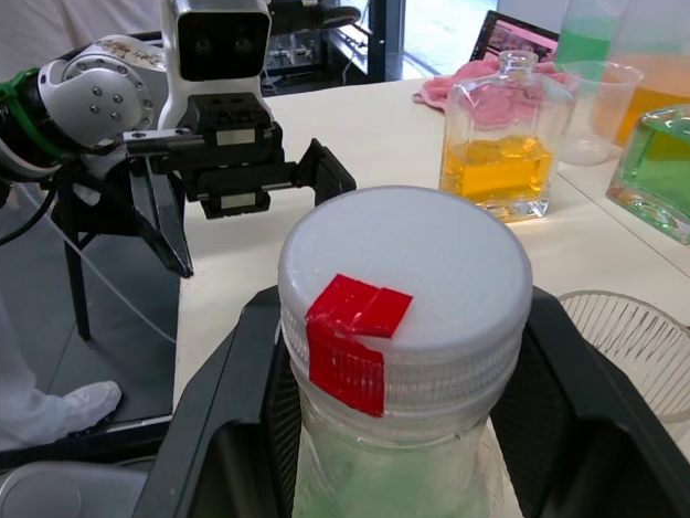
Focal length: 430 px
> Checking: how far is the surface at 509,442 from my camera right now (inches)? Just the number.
2.8
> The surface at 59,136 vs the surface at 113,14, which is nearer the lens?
surface at 59,136
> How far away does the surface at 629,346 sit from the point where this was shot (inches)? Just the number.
7.9
